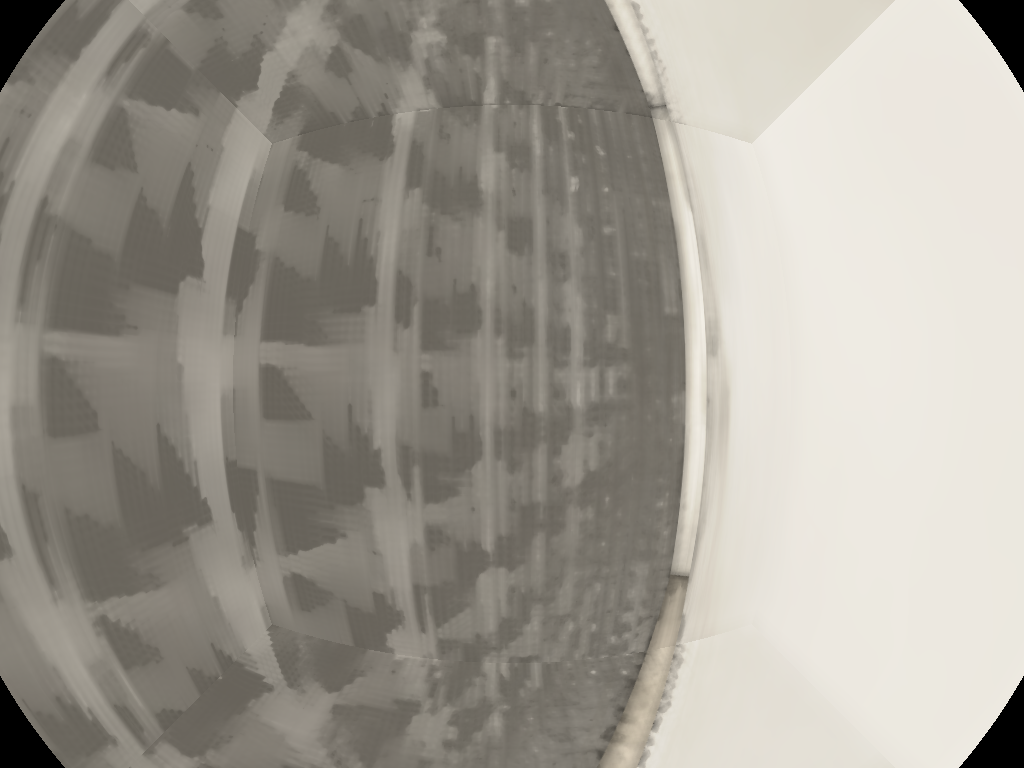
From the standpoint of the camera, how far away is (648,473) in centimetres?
47.7

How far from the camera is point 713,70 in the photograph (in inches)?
3.53

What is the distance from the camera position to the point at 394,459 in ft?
0.29

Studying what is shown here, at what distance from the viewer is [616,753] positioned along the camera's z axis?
54.2 cm

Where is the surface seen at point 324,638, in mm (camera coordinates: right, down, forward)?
(-46, 63, 63)

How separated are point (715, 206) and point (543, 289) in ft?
0.68

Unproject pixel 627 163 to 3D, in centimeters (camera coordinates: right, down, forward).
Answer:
(16.9, -32.3, 43.3)

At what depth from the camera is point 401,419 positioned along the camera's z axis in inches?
3.62

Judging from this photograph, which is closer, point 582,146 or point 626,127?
point 582,146

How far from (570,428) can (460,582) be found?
0.11 metres

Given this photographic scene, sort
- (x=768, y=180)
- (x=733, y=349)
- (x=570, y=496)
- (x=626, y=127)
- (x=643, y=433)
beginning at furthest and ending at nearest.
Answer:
1. (x=626, y=127)
2. (x=643, y=433)
3. (x=733, y=349)
4. (x=570, y=496)
5. (x=768, y=180)

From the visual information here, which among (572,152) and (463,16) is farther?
(572,152)

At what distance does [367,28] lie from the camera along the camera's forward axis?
0.07 meters

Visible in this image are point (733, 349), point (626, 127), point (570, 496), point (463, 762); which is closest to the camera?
point (463, 762)

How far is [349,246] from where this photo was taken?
76 millimetres

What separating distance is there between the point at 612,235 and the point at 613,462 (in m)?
0.21

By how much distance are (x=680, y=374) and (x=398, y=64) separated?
3.965 feet

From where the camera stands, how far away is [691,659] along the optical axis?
244 mm

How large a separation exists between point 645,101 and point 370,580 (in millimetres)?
1949

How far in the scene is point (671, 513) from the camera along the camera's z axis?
39.48 inches

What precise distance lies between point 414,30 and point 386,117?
0.174ft

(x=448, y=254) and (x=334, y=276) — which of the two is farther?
(x=448, y=254)

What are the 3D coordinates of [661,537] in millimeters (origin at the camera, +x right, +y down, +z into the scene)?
(366, 375, 761)
